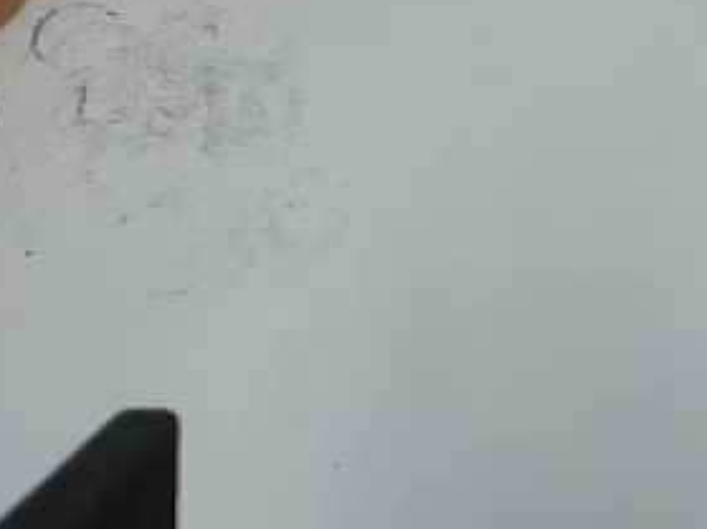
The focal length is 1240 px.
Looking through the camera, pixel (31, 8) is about 42.2 cm away.
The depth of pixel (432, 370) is 34.7 cm.
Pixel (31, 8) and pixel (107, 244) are 9.9 cm apart.
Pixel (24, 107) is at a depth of 40.1 cm.
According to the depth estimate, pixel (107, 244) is 37.3 cm from the camera.
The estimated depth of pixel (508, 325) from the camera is 35.3 cm.
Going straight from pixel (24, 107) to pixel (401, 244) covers 12.8 cm.
